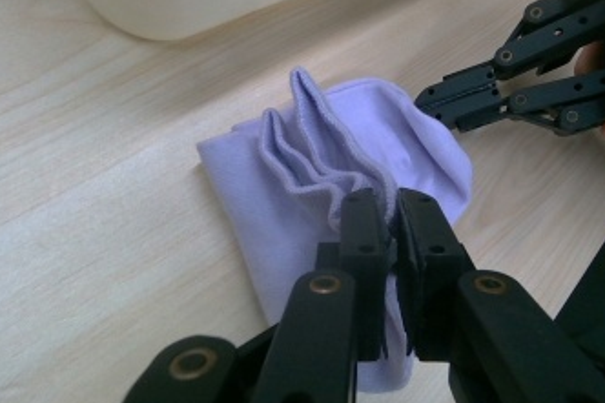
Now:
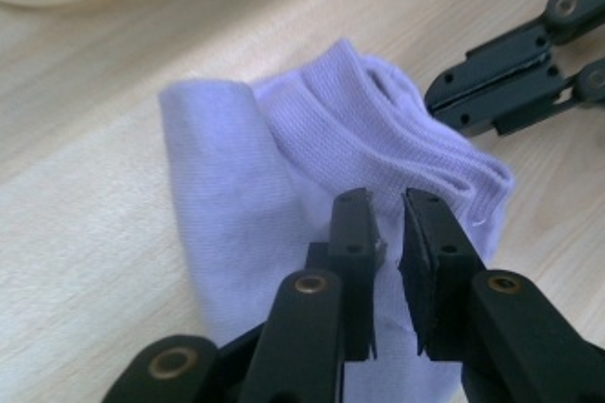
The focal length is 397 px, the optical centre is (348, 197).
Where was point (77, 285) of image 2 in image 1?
[170, 235]
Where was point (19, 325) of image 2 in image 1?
[131, 259]
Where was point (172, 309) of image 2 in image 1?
[233, 258]
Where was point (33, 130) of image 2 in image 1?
[145, 124]
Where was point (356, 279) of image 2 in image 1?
on the gripper
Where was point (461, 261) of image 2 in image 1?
on the gripper
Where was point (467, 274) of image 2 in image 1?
on the gripper
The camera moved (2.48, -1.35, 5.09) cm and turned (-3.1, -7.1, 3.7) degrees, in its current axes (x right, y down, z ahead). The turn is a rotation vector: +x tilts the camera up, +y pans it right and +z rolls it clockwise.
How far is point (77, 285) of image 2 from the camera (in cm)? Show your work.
Match in image 1: (170, 235)
Lens distortion: small
Without the rotation = (170, 235) rotated by (3.1, 7.1, -3.7) degrees = (229, 221)
Shift in x = 229 - 77 = 152 px
Pixels from centre = 229 - 348 = -119 px
Depth = (focal length * move right - pixels from centre * move ahead) / shift = (397 * 2.48 - (-119) * 5.09) / 152 = (984.56 - (-605.71)) / 152 = 1590.27 / 152 = 10.5 cm
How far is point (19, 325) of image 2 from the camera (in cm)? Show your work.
Match in image 1: (131, 259)
Lens distortion: small
Without the rotation = (131, 259) rotated by (3.1, 7.1, -3.7) degrees = (196, 246)
Shift in x = 196 - 19 = 177 px
Pixels from centre = 196 - 348 = -152 px
Depth = (focal length * move right - pixels from centre * move ahead) / shift = (397 * 2.48 - (-152) * 5.09) / 177 = (984.56 - (-773.68)) / 177 = 1758.24 / 177 = 9.9 cm
